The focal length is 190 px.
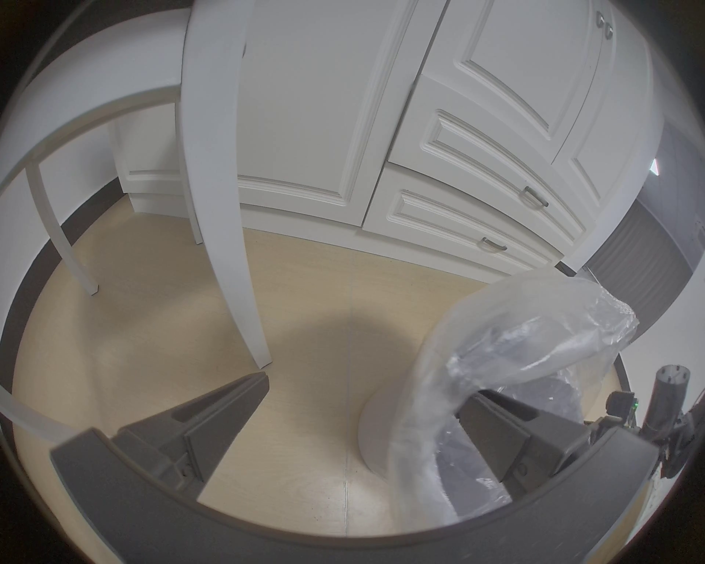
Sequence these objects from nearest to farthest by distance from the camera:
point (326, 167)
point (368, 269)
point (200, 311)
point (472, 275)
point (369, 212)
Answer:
1. point (200, 311)
2. point (326, 167)
3. point (369, 212)
4. point (368, 269)
5. point (472, 275)

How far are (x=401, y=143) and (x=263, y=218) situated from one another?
14.96 inches

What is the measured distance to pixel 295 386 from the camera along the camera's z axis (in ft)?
0.934

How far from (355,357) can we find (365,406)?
0.297 feet

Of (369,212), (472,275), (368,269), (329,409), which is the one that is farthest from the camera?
(472,275)

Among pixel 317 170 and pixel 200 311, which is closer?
pixel 200 311

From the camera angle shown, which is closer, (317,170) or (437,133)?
(437,133)

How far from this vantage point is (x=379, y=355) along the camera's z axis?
0.361 meters

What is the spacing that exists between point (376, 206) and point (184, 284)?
1.542ft

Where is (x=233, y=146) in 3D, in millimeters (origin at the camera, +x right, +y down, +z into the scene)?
(-57, -65, 69)

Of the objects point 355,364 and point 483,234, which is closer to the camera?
point 355,364

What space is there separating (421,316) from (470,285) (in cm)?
29.5

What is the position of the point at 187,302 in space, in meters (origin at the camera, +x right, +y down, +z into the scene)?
(-0.334, 0.040, 0.309)

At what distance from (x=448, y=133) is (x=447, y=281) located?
1.409 feet

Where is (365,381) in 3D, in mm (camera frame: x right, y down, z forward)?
(24, 179, 320)

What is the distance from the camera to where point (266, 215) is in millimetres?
462

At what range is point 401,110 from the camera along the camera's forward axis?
270 mm

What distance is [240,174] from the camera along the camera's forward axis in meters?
0.368

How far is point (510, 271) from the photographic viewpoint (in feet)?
1.873

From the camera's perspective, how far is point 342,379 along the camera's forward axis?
1.029ft

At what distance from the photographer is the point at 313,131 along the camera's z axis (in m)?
0.307

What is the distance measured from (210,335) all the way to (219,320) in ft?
0.113

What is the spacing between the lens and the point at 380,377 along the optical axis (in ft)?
1.091
